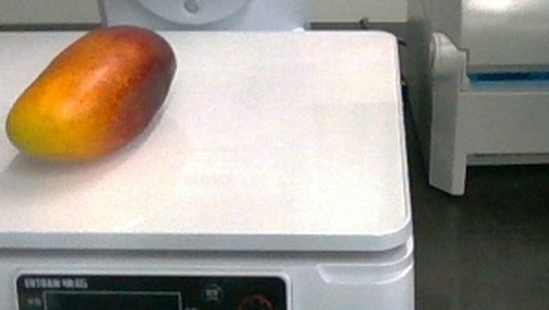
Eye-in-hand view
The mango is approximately 2 inches in width.
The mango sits 15 inches from the camera.
